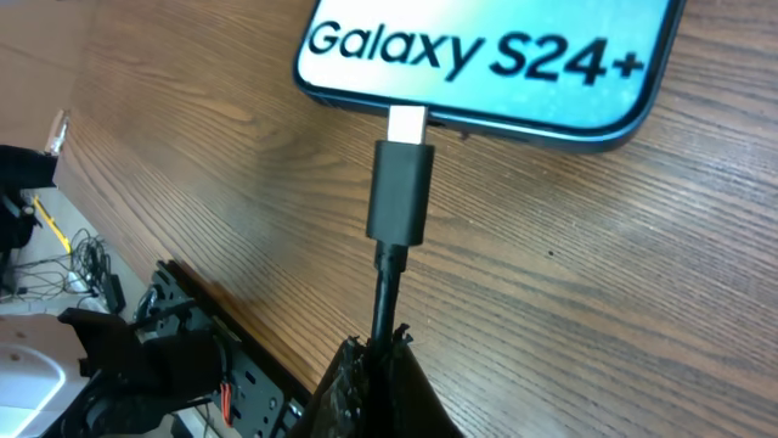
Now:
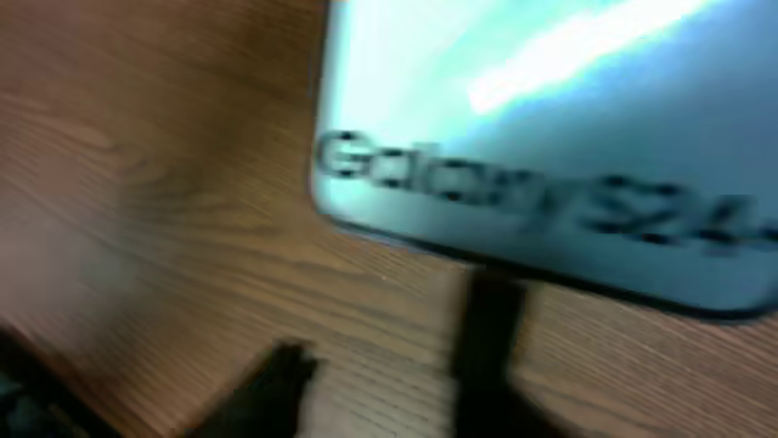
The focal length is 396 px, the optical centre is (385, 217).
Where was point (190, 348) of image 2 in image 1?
[311, 279]
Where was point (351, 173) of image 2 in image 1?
moved
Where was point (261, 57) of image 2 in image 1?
hidden
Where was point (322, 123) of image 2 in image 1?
moved
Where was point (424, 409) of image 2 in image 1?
[503, 333]
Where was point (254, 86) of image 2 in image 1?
hidden
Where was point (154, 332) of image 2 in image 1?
[284, 266]
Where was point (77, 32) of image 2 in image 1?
[224, 30]
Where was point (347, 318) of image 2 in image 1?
[438, 255]
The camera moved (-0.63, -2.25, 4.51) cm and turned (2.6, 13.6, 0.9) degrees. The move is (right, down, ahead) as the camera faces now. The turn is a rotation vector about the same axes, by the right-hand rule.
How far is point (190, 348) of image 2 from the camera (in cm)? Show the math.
In image 1: (311, 279)
Lens distortion: small
With the camera's turn undone = (311, 279) rotated by (-2.6, -13.6, -0.9) degrees = (207, 305)
Disparity in y = 305 - 348 = -43 px
Pixels from centre = 305 - 217 = 88 px
Depth = (focal length * move down - pixels from centre * move ahead) / disparity = (396 * (-2.25) - 88 * 4.51) / (-43) = (-891 - 396.88) / (-43) = -1287.88 / (-43) = 30.0 cm
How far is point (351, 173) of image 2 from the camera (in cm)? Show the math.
In image 1: it moved, so can't triangulate
Depth by eye: about 7.1 cm
